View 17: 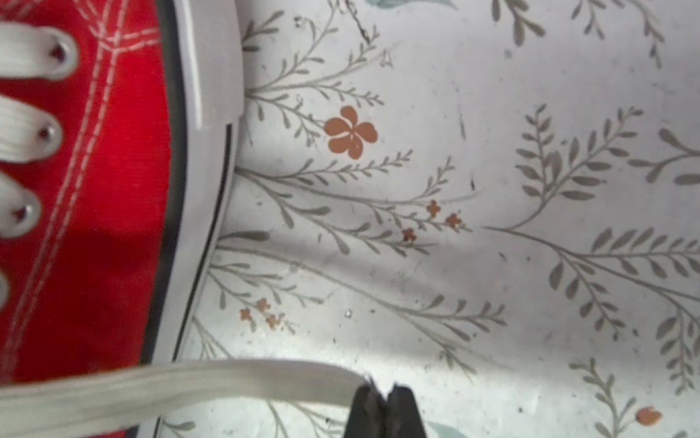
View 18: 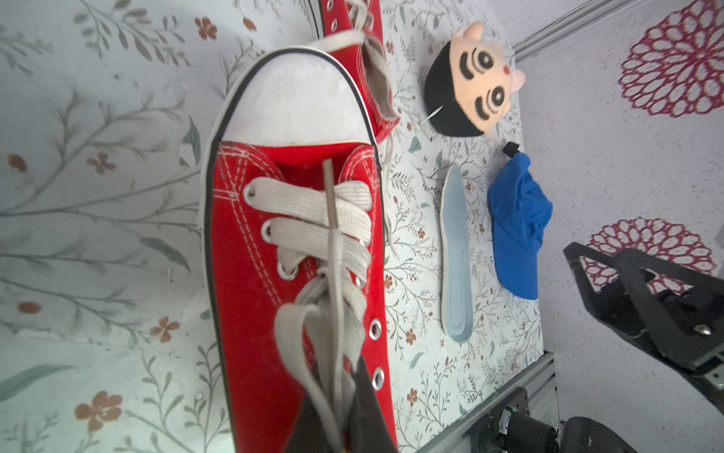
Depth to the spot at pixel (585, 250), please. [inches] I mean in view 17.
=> Estimated at 4.8 inches.
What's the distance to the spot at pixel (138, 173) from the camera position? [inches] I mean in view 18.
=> About 6.2 inches.
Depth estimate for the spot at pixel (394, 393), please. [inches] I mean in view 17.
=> Its depth is about 3.7 inches.
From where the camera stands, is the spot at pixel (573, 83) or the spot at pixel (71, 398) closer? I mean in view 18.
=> The closer one is the spot at pixel (71, 398).
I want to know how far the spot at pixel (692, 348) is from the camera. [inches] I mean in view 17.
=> Somewhere near 4.8 inches.
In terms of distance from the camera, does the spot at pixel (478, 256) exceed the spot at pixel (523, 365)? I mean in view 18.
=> no
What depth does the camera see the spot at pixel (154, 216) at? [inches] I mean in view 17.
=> It's roughly 4.4 inches from the lens.
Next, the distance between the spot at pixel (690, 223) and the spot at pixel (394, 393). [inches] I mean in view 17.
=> Approximately 3.6 inches.
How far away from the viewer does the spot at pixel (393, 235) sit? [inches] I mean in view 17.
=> Approximately 5.2 inches.
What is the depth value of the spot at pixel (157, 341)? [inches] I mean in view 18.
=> Around 6.1 inches.
